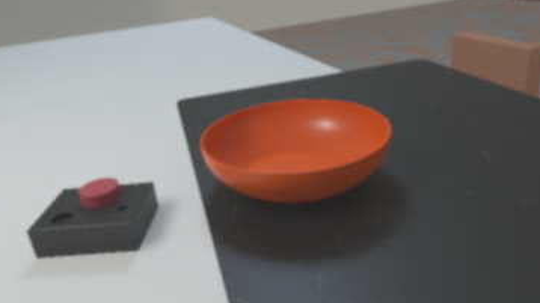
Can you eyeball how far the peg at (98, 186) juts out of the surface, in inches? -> 0.3
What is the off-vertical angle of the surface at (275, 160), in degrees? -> 88
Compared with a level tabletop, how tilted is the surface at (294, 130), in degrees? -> 45
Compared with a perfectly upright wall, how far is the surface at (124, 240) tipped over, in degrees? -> 0
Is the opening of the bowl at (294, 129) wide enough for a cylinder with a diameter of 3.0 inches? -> yes
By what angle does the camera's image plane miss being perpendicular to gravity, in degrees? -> 65
